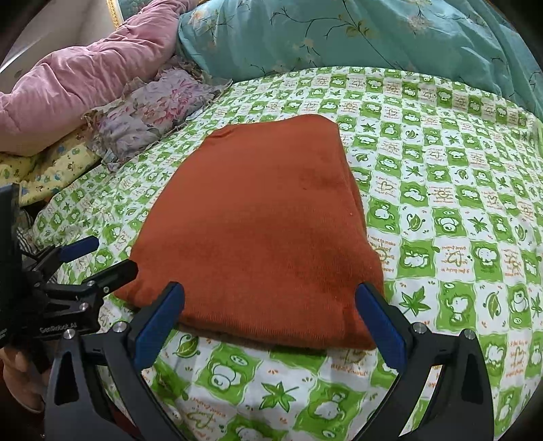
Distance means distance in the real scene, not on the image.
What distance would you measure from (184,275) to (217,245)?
37mm

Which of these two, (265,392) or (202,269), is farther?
(202,269)

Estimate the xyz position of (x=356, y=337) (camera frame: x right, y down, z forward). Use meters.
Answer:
(0.056, 0.073, 0.112)

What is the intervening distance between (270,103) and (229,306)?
0.420m

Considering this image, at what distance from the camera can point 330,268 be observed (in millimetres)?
137

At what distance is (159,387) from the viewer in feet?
0.379

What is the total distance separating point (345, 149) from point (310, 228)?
0.186 meters

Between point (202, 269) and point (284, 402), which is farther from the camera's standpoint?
point (202, 269)

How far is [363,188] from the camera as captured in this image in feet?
0.739

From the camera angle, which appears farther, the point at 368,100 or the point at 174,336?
the point at 368,100

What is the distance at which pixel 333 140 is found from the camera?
0.706ft

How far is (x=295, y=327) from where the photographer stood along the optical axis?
123 mm

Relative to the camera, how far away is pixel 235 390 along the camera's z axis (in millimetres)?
116

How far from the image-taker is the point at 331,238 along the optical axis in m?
0.147

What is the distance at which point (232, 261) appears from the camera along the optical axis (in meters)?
0.156

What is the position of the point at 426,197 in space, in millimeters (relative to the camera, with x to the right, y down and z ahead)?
(188, -32, 198)

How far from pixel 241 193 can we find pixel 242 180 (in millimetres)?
21

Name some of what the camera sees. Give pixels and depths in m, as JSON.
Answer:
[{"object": "garment", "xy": [265, 221], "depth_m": 0.170}]
